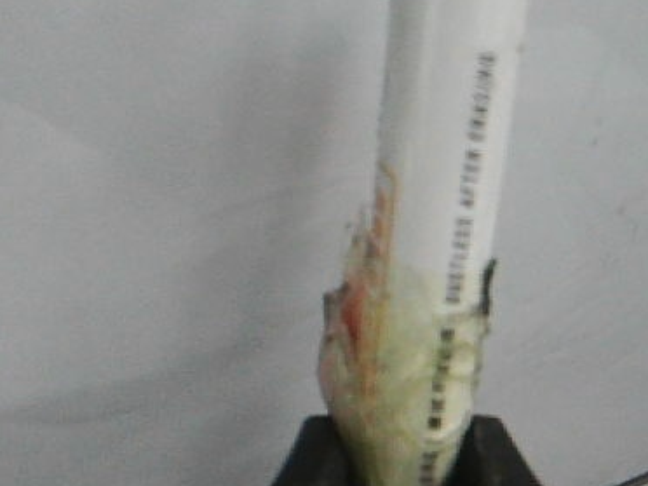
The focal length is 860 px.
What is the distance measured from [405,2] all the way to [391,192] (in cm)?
1.9

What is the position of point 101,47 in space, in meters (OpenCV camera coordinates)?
(-0.025, -0.022, 0.102)

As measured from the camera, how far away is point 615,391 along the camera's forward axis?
22.3 cm

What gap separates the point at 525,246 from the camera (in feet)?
0.54

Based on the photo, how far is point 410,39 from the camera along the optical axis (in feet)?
0.27

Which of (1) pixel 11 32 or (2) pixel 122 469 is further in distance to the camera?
(2) pixel 122 469

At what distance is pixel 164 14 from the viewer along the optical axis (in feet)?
0.34

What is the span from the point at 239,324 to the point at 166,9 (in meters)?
0.06

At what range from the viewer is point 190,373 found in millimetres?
150

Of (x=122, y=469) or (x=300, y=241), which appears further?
(x=122, y=469)

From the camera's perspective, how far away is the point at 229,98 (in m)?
0.11

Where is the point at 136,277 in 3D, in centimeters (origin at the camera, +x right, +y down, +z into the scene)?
(-2.7, 0.5, 12.8)

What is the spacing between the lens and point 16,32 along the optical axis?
9.7 centimetres

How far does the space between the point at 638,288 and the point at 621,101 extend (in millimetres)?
60

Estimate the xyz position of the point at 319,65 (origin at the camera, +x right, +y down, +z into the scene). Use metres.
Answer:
(-0.001, -0.024, 0.116)

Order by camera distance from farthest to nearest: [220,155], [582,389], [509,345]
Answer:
[582,389]
[509,345]
[220,155]

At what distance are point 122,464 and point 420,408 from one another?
0.08 m

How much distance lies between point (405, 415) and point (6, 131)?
57mm

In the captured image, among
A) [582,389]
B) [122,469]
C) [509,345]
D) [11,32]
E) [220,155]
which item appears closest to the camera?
[11,32]

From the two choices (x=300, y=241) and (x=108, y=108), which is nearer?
(x=108, y=108)

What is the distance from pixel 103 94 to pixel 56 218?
19mm

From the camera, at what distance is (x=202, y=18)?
0.343 feet

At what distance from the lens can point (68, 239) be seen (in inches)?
4.68
